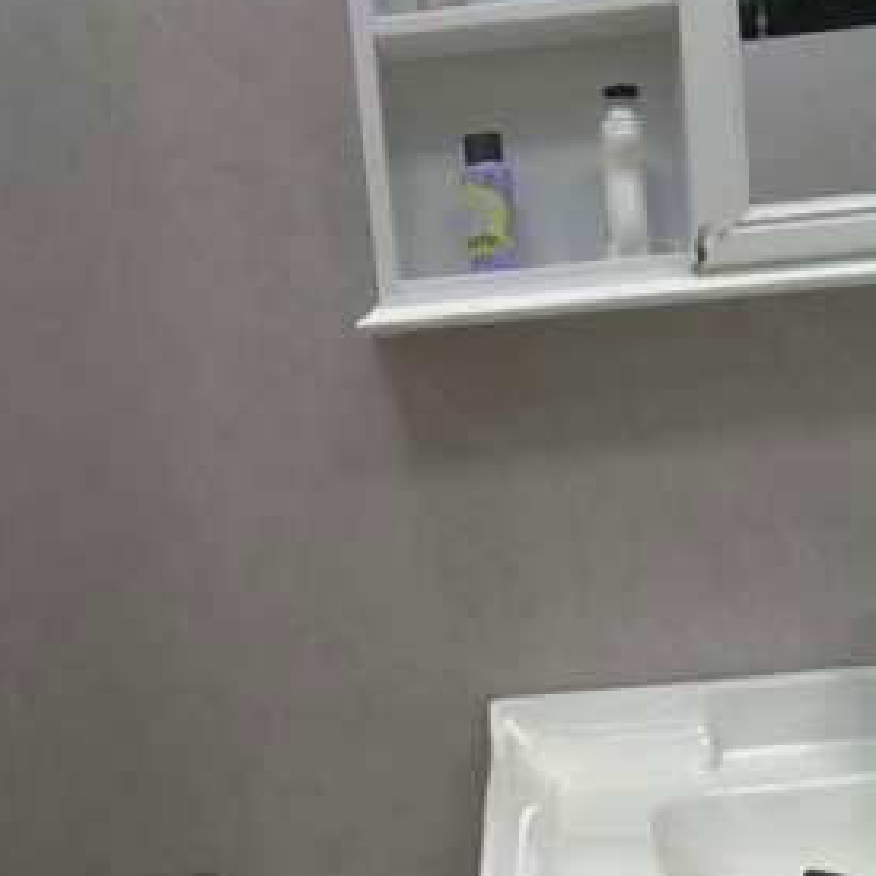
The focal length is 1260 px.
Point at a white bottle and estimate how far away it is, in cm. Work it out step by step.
Pixel: (622, 138)
Opposite edges: (620, 87), (629, 256)
Span in pixels = sqrt((629 - 620)**2 + (256 - 87)**2) = 169 px
True span ~ 1.9 cm
Depth = focal length * true span / span in pixels = 1260 * 1.9 / 169 = 14.2 cm
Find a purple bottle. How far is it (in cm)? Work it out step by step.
Pixel: (488, 179)
Opposite edges: (481, 132), (494, 268)
Span in pixels = sqrt((494 - 481)**2 + (268 - 132)**2) = 137 px
True span ~ 1.5 cm
Depth = focal length * true span / span in pixels = 1260 * 1.5 / 137 = 13.8 cm
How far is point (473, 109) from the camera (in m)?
0.141
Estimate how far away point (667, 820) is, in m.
0.141
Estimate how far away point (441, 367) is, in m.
0.145
